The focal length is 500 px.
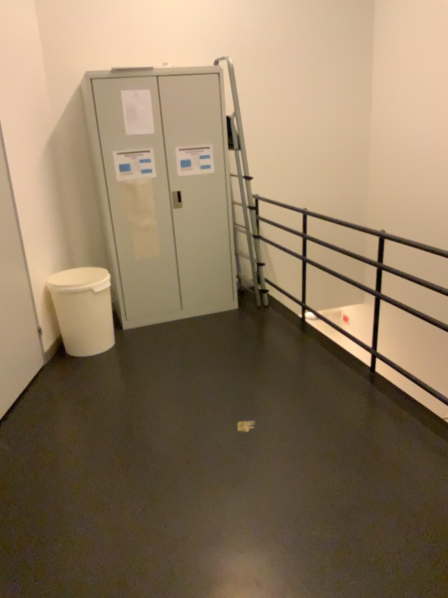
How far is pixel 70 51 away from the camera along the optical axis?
3795 mm

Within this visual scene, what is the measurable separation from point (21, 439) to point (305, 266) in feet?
7.53

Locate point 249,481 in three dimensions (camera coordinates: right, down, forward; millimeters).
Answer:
(119, 845, 2242)

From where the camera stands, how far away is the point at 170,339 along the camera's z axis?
12.5 feet

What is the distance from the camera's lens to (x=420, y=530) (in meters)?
1.93

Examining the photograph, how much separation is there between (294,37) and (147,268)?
238 centimetres

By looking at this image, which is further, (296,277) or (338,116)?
(338,116)

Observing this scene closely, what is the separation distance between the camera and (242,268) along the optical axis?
168 inches

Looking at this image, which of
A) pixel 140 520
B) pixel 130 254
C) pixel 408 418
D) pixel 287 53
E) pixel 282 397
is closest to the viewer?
pixel 140 520

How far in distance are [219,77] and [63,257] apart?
1821mm

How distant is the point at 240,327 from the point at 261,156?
1.63 meters

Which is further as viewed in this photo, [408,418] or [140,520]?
[408,418]

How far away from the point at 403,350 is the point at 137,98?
3.10 metres

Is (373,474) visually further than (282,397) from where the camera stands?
No

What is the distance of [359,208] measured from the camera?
16.3 ft

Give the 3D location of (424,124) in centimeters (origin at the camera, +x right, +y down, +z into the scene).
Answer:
(163, -136, 405)

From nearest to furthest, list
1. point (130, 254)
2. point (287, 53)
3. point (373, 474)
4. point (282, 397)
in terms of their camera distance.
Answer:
1. point (373, 474)
2. point (282, 397)
3. point (130, 254)
4. point (287, 53)

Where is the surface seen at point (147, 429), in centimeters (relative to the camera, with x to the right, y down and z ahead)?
(-41, 73, 268)

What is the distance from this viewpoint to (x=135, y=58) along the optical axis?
3963mm

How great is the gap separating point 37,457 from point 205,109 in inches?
105

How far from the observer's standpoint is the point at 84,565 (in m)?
1.86

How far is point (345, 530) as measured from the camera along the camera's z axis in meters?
1.94

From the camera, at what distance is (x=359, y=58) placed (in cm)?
457
